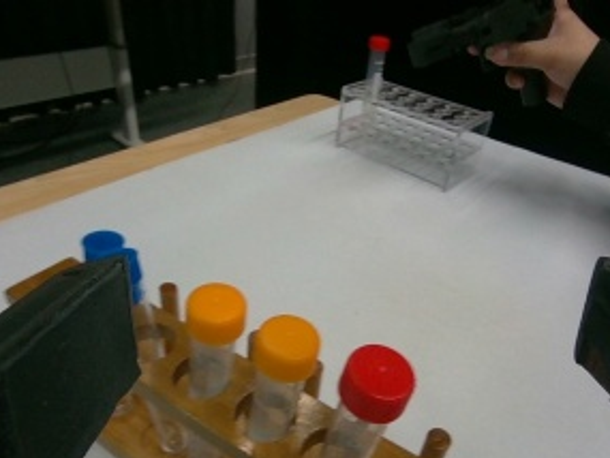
What does the red cap at (377,384) measure across? [inches] Tell me briefly. -> 0.7 inches or so.
